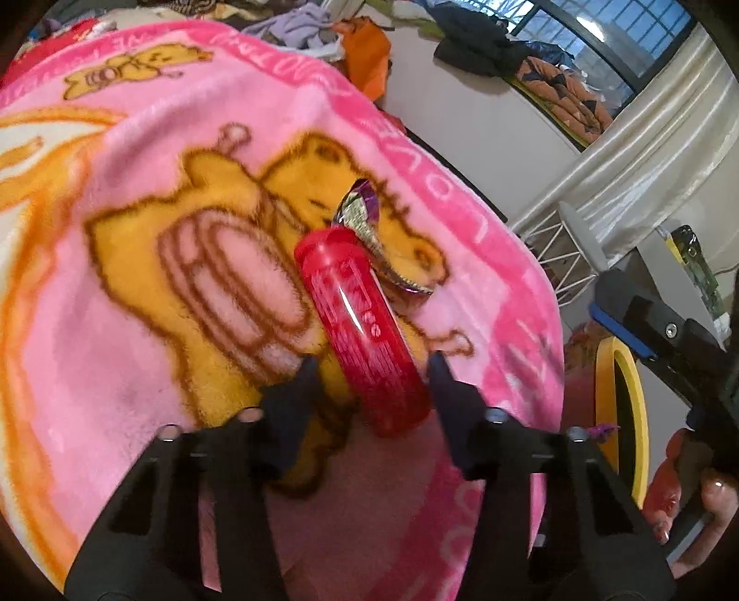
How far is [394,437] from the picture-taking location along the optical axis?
0.391 ft

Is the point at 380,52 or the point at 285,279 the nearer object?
the point at 285,279

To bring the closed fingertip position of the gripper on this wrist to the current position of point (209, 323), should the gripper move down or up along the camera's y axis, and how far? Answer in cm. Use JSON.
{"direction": "up", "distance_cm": 2.3}

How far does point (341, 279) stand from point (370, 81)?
142.8cm

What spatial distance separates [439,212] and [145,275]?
21.3 cm

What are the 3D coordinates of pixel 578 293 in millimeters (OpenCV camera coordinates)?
(881, -3, 963)

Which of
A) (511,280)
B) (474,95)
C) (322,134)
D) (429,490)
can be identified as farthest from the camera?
(474,95)

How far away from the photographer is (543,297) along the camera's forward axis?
0.810 feet

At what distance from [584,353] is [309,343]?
1301 mm

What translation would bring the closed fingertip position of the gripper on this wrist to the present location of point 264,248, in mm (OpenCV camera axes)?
(-51, -57, 1)

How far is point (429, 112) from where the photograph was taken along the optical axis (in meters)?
1.25

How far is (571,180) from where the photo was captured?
34.26 inches

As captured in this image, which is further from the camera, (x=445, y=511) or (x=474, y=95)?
(x=474, y=95)

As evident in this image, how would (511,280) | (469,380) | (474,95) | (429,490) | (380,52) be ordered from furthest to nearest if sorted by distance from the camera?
(474,95)
(380,52)
(511,280)
(469,380)
(429,490)

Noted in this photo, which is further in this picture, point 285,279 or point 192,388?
point 285,279

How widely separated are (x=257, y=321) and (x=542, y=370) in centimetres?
21.5

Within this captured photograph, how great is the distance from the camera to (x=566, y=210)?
0.91m

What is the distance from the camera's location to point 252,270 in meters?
0.12

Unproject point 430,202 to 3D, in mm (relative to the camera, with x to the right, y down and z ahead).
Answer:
(51, -77, 227)

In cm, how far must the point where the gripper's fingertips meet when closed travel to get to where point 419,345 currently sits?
3.3

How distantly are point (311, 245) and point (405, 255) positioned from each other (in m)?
0.09

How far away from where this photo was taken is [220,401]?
92mm

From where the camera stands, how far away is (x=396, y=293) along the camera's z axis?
6.18 inches

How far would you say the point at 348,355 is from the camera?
114 millimetres

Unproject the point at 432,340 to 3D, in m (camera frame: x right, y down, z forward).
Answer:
(0.035, 0.026, 0.154)

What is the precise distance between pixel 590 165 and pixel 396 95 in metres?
1.05

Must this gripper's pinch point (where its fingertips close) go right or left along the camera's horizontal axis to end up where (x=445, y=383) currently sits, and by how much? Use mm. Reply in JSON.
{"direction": "right", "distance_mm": 28}
